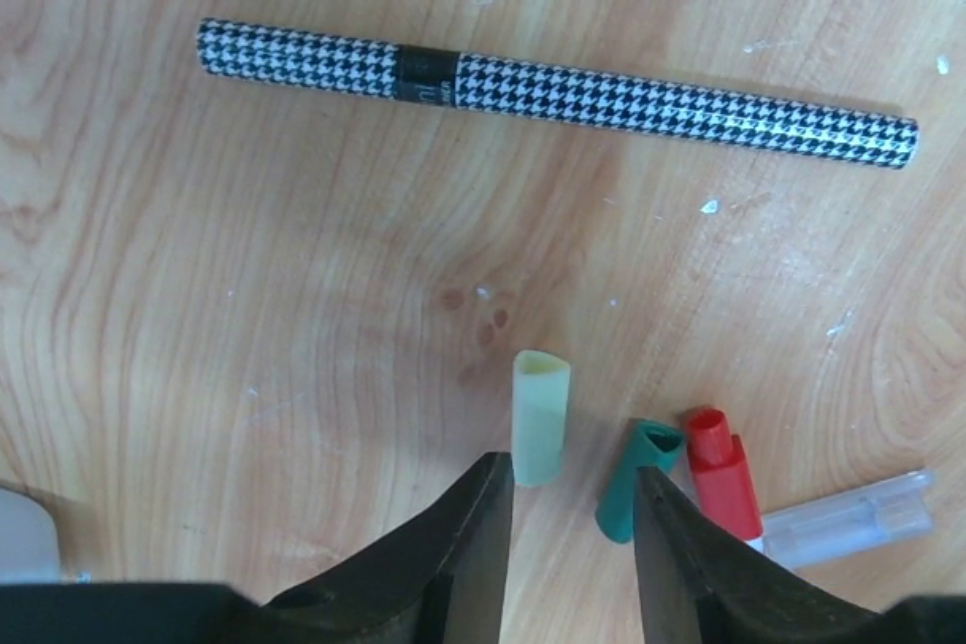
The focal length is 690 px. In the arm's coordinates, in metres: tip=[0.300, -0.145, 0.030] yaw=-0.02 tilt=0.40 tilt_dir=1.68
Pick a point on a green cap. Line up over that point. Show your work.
Green cap: at (655, 444)
Where the gripper would land: (574, 429)
Gap right in the picture ≈ 0.019 m
Gap up in the picture ≈ 0.000 m
Picture right, in the arm's axes = (cos(yaw), sin(yaw)) = (cos(-0.02), sin(-0.02)) = (1.000, -0.020)
Picture up, in the arm's axes = (-sin(yaw), cos(yaw)) = (0.020, 1.000)
Move = gap right × picture right + gap up × picture up = 0.019 × (1.000, -0.020) + 0.000 × (0.020, 1.000) = (0.019, 0.000) m
New position = tip + move = (0.300, -0.145) + (0.019, 0.000) = (0.319, -0.145) m
Length of the move = √(0.019² + 0.000²) = 0.019 m
Lined up to begin with (within 0.02 m)? 0.019 < 0.02, so yes
